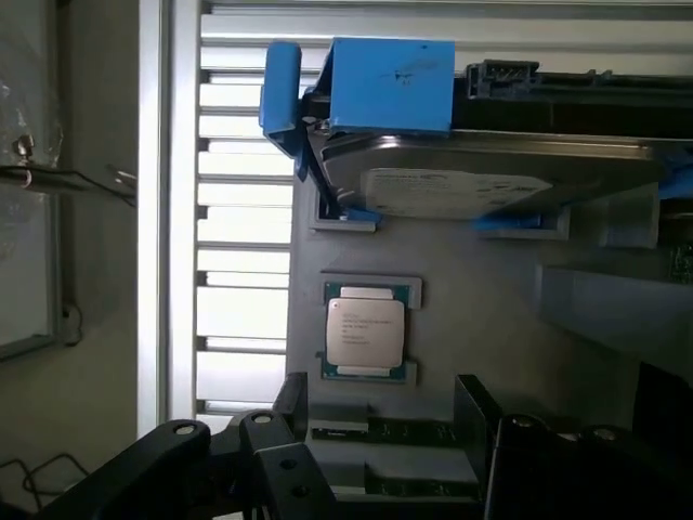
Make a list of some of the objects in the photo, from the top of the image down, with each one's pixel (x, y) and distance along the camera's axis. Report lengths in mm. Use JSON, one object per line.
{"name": "silver hard drive", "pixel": [463, 174], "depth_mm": 126}
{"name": "silver CPU processor", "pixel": [365, 332], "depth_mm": 234}

